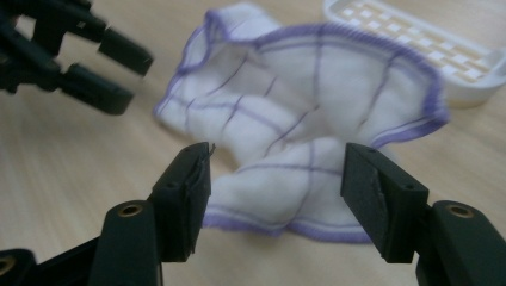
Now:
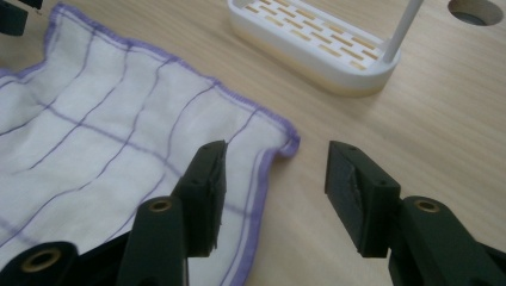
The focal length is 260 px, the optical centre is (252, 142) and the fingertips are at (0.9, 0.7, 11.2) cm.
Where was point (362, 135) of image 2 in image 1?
[471, 147]
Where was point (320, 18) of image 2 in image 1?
[416, 26]
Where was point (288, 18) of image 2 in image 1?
[382, 27]
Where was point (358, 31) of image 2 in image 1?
[459, 40]
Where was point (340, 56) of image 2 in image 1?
[442, 67]
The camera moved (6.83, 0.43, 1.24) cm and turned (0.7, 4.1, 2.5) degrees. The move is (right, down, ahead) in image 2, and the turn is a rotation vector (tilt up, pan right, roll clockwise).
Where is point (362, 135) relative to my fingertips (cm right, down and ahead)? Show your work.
In image 1: (471, 147)
Lens distortion: small
With the camera's turn undone = (471, 147) rotated by (-0.7, -4.1, -2.5) degrees = (441, 141)
Shift in x = 441 - 362 = 79 px
Pixels from centre = 441 - 252 = 189 px
Depth = (focal length * move right - pixels from centre * move ahead) / shift = (260 * 6.83 - 189 * 1.24) / 79 = (1775.8 - 234.36) / 79 = 1541.44 / 79 = 19.5 cm
Right of the camera = (x - centre x) * depth / focal length = (362 - 252) * 19.5 / 260 = 8.2 cm
Down from the camera = (y - centre y) * depth / focal length = (135 - 142) * 19.5 / 260 = -0.5 cm
From the fingertips = (right, down, depth) - fingertips = (8.2, -0.5, 19.5) - (0.9, 0.7, 11.2) = (7.3, -1.2, 8.3) cm
Between the fingers? no
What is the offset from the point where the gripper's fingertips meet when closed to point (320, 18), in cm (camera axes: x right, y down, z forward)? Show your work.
In image 1: (416, 26)
Lens distortion: small
With the camera's turn undone = (416, 26) rotated by (-0.7, -4.1, -2.5) degrees = (385, 28)
Shift in x = 385 - 320 = 65 px
Pixels from centre = 385 - 252 = 133 px
Depth = (focal length * move right - pixels from centre * move ahead) / shift = (260 * 6.83 - 133 * 1.24) / 65 = (1775.8 - 164.92) / 65 = 1610.88 / 65 = 24.8 cm
Right of the camera = (x - centre x) * depth / focal length = (320 - 252) * 24.8 / 260 = 6.5 cm
Down from the camera = (y - centre y) * depth / focal length = (18 - 142) * 24.8 / 260 = -11.8 cm
From the fingertips = (right, down, depth) - fingertips = (6.5, -11.8, 24.8) - (0.9, 0.7, 11.2) = (5.6, -12.5, 13.6) cm
Between the fingers? no
